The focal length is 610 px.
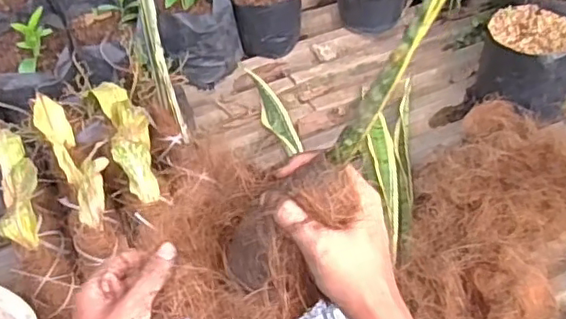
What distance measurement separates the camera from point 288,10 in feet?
3.767

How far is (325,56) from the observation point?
119.7 cm

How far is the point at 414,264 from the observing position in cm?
79.6

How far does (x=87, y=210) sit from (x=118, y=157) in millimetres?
82

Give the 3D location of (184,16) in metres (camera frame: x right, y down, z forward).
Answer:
(-0.171, -0.248, 1.084)

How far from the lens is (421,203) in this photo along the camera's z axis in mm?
907

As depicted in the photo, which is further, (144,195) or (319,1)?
(319,1)

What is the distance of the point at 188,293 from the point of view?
0.464m

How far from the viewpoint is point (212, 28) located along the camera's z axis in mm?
1096

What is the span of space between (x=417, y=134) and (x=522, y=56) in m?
0.214

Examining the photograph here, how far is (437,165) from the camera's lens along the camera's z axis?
934mm

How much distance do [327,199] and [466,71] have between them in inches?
32.95

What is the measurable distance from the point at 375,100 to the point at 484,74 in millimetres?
727

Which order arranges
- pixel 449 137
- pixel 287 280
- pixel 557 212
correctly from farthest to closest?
pixel 449 137
pixel 557 212
pixel 287 280

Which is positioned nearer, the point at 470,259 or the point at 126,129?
the point at 470,259

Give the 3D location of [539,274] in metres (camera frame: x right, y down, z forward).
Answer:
(0.347, 0.155, 0.803)

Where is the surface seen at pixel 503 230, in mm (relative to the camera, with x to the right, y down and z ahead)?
(311, 100, 843)

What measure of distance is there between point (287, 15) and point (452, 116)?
0.357 meters

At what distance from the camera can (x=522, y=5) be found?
1.017 m

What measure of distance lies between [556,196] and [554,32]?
0.986 feet

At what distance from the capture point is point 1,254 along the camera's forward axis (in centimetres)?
95.9

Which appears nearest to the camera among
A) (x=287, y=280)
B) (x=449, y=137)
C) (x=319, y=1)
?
(x=287, y=280)

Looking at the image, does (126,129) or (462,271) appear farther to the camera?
(126,129)
